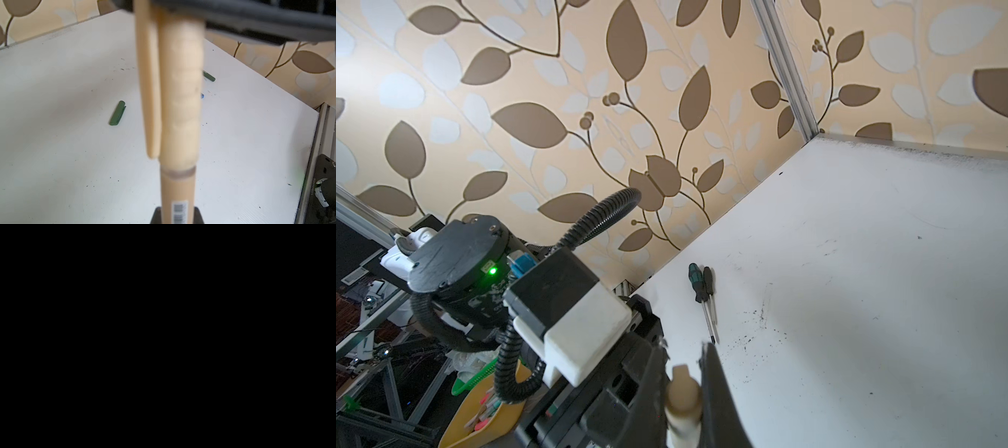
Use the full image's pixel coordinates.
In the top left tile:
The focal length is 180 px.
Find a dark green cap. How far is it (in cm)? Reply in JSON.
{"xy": [117, 113], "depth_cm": 37.8}
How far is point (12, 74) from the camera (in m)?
0.388
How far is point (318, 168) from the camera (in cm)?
41.0
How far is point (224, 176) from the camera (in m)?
0.358
